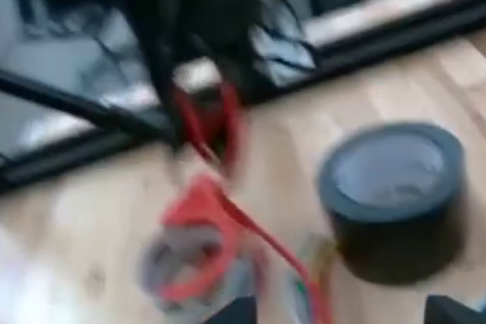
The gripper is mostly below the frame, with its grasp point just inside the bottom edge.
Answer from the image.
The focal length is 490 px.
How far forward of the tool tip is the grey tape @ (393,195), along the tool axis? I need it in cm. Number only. 22.0
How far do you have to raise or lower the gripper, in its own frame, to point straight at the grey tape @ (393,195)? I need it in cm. 3.4 down
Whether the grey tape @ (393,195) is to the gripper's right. Yes
